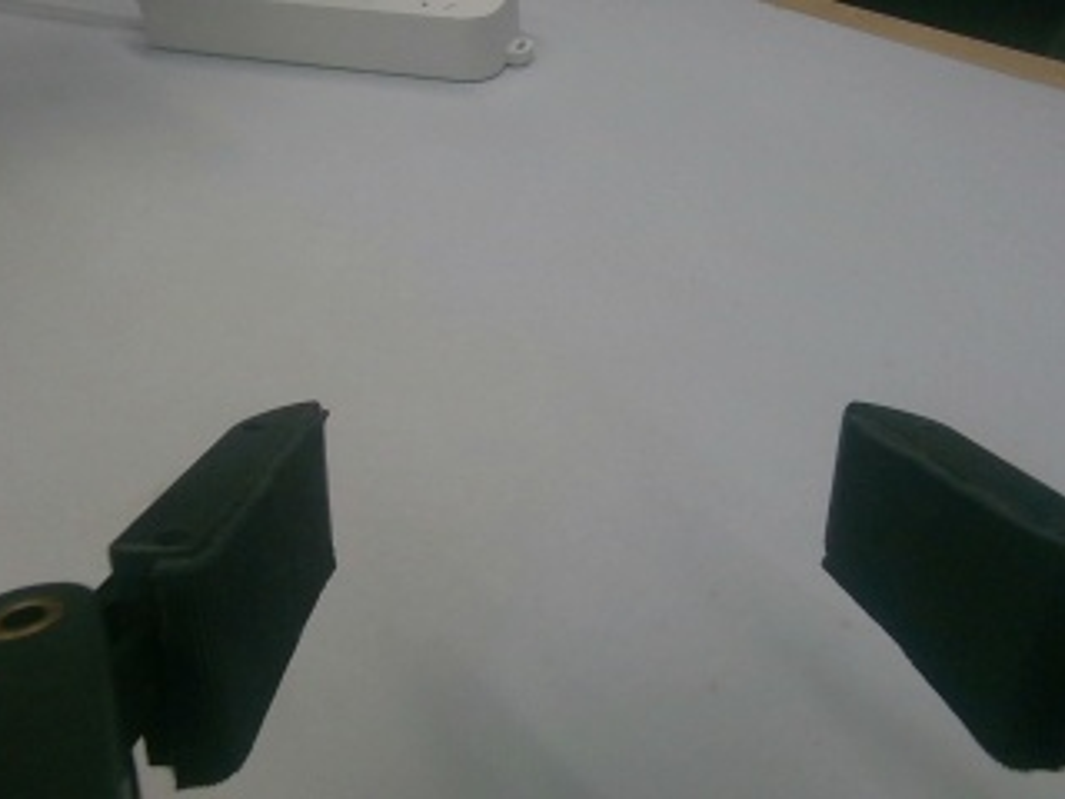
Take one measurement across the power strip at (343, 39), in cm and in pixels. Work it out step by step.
True size: about 20.8 cm
Edge pixels: (151, 39), (530, 39)
Size in pixels = 530 - 151 = 379 px
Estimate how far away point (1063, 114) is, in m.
0.340
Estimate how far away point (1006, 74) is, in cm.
37.0
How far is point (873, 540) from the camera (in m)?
0.090
